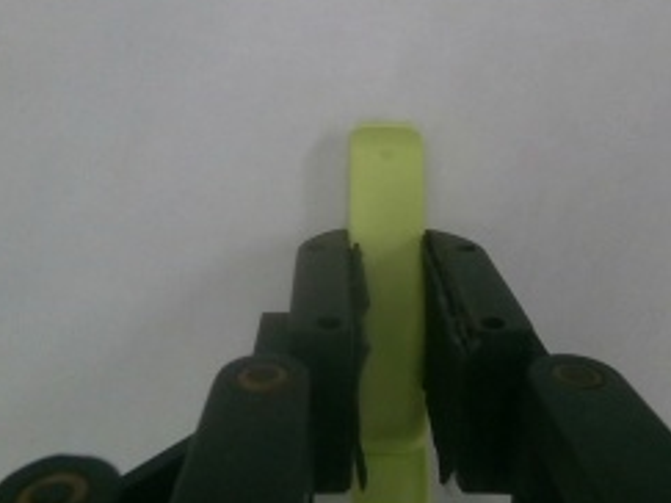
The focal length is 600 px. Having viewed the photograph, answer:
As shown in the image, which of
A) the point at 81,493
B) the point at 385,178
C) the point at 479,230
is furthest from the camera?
the point at 479,230

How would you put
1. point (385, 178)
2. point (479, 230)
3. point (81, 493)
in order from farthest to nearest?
point (479, 230) → point (385, 178) → point (81, 493)

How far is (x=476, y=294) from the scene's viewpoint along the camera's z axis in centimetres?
8.2

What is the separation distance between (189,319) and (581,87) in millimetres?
89

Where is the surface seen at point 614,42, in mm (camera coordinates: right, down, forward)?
(57, -43, 122)

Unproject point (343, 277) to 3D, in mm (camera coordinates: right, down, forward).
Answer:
(1, 4, 85)

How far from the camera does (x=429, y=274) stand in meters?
0.089

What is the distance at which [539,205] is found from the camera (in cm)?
11.7

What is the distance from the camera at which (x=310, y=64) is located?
11.6 centimetres

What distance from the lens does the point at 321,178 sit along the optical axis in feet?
0.372

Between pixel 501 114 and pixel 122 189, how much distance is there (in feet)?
0.244

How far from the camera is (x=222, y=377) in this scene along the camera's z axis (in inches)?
2.81

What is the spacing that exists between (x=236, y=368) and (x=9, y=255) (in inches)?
2.37

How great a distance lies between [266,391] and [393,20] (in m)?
0.082

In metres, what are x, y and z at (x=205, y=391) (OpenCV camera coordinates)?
(-0.023, 0.025, 0.108)

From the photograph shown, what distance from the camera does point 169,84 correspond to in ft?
0.373

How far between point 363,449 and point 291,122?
6.1 cm

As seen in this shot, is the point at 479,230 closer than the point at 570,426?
No

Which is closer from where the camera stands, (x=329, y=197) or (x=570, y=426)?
(x=570, y=426)

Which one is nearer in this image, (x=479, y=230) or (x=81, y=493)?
(x=81, y=493)

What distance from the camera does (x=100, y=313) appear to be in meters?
0.108

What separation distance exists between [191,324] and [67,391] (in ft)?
0.081

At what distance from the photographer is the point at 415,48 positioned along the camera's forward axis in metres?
0.118
